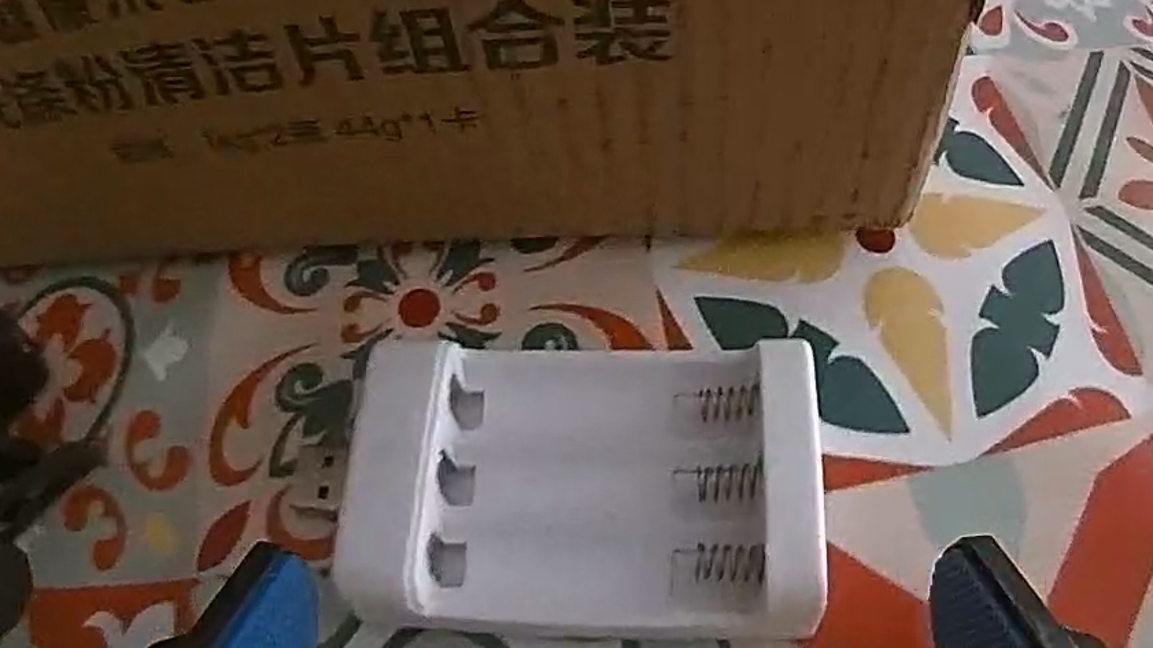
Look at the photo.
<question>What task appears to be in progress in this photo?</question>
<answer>The gripper appears to be positioned around an empty white battery charger, possibly to pick it up, although the exact task is not certain.</answer>
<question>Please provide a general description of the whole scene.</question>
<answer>An empty white battery charger with three slots and metal springs lies on a surface with a colourful floral and geometric tile pattern. A brown cardboard box printed with Chinese characters stands behind it. Two gripper fingers are visible at the lower edge, and a dark, unclear object is at the left edge.</answer>
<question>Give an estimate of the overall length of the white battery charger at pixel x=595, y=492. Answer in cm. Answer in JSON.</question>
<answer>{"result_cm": 7.4}</answer>
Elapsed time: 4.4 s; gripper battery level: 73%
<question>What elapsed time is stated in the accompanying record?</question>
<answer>The stated elapsed time is 4.4 s.</answer>
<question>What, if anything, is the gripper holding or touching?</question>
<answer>Nothing visible</answer>
